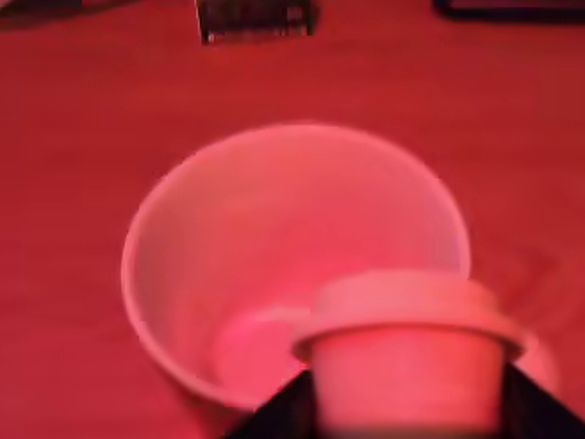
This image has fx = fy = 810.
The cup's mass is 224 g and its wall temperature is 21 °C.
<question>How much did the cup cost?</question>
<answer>I can't tell the cup's price from the photo.</answer>
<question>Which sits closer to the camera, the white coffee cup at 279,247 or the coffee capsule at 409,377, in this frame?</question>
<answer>The coffee capsule</answer>
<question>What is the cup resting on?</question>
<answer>The cup is on a table with a wood-like surface.</answer>
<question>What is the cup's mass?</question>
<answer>224 g</answer>
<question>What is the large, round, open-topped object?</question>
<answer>It looks like a pale cup.</answer>
